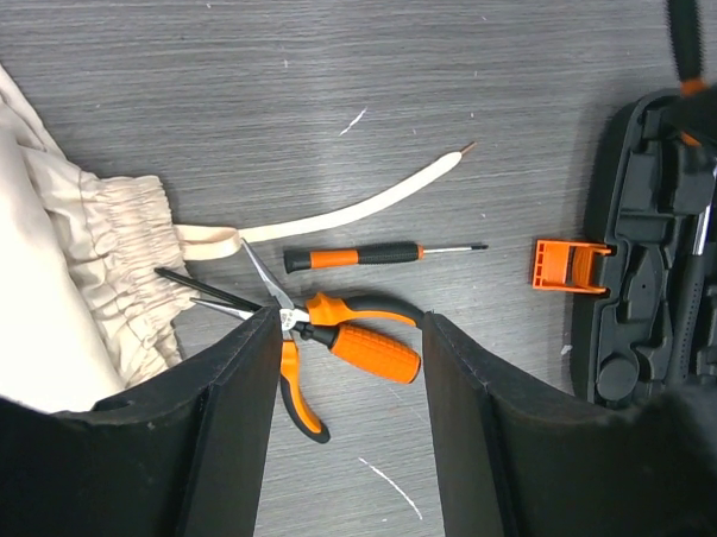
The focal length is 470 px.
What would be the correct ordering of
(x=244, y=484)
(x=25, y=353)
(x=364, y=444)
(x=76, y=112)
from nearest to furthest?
(x=244, y=484), (x=25, y=353), (x=76, y=112), (x=364, y=444)

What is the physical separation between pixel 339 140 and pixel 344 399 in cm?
18.5

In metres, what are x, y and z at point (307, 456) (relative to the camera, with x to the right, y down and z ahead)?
(-0.038, 0.140, 0.348)

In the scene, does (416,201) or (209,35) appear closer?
(209,35)

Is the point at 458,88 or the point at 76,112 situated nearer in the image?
the point at 76,112

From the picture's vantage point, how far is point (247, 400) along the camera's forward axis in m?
0.102

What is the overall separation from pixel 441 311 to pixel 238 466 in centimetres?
26.4

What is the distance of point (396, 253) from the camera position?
1.045 feet

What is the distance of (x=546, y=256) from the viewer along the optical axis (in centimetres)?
34.4

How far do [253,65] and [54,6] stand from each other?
116mm

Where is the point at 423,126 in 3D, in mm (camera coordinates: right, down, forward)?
(44, -97, 316)

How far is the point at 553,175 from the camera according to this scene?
34.0cm

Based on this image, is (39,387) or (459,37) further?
(459,37)

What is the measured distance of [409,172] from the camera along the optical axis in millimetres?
321

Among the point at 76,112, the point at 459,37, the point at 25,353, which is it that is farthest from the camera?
the point at 459,37

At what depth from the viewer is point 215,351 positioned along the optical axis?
0.105 meters

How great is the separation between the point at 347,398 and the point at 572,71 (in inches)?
11.22

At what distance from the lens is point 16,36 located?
26.5 cm

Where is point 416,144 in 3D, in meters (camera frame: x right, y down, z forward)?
(0.040, -0.085, 0.318)

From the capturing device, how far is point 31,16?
0.264 metres

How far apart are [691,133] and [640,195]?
9.7 centimetres

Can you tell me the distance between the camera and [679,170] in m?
0.327

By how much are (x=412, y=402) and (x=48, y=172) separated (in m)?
0.281
